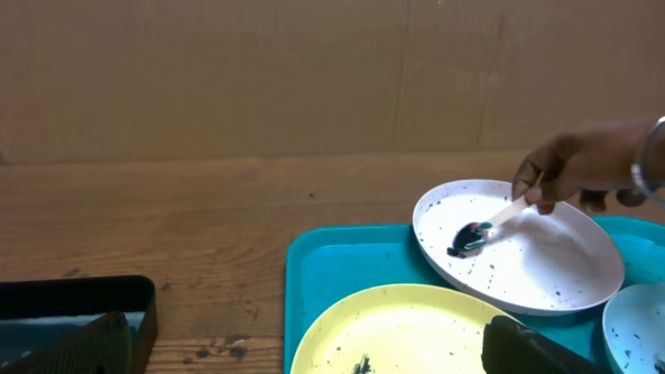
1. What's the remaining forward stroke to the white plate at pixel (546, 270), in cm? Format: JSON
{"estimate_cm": 21.2}
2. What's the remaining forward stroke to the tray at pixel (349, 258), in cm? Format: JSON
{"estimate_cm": 24.2}
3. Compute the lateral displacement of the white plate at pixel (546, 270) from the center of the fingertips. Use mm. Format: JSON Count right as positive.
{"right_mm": 229}
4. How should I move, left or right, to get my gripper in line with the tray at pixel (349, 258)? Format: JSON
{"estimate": "right"}
